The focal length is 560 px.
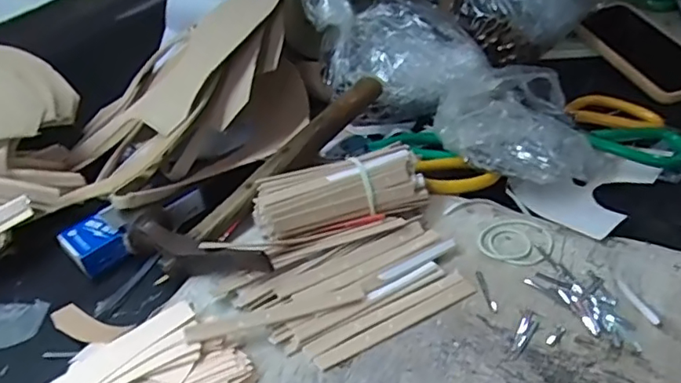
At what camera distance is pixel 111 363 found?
32.1 cm

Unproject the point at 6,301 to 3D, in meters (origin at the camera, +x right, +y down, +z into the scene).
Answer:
(-0.240, 0.079, 0.402)

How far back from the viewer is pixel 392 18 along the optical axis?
52.0 cm

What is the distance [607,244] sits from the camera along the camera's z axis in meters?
0.374

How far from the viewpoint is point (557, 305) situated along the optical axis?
34.1cm

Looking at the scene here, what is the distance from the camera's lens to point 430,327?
0.336 meters

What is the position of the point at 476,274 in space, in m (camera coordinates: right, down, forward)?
(0.088, 0.053, 0.362)

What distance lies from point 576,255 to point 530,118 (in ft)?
0.391

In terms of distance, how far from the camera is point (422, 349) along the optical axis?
1.069 feet

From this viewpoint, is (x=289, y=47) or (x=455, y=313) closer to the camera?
(x=455, y=313)

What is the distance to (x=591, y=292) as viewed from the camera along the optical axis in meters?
0.345

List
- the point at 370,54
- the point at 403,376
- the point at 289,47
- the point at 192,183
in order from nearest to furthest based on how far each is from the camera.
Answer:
the point at 403,376
the point at 192,183
the point at 370,54
the point at 289,47

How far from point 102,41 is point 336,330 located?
0.545m

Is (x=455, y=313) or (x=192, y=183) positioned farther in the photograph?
(x=192, y=183)

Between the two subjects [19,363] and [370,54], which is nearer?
[19,363]

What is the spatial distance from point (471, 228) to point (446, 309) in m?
0.075

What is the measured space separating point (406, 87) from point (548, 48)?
0.209m

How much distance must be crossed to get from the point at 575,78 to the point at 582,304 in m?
0.333

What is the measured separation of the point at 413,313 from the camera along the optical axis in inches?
13.51

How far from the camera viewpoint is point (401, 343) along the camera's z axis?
1.080ft

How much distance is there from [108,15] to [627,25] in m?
0.611

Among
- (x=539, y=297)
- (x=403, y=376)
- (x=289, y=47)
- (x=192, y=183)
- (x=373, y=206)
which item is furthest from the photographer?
(x=289, y=47)

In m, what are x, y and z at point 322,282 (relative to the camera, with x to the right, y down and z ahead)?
(-0.011, 0.057, 0.352)
